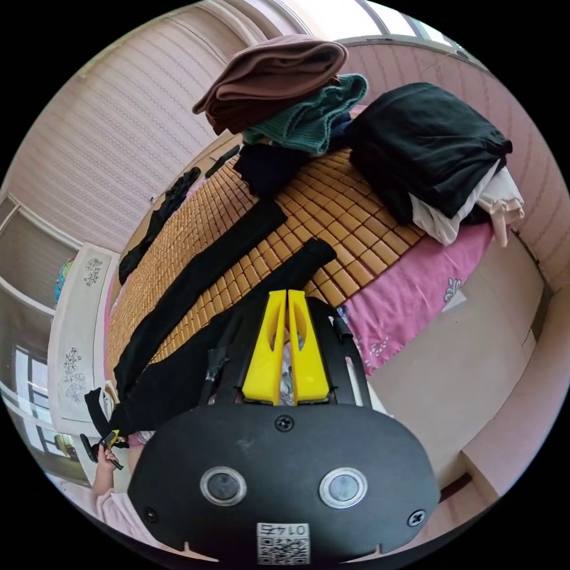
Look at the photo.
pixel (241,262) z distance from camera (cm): 36.9
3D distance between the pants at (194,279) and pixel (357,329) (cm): 40.0
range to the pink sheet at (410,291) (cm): 20.5
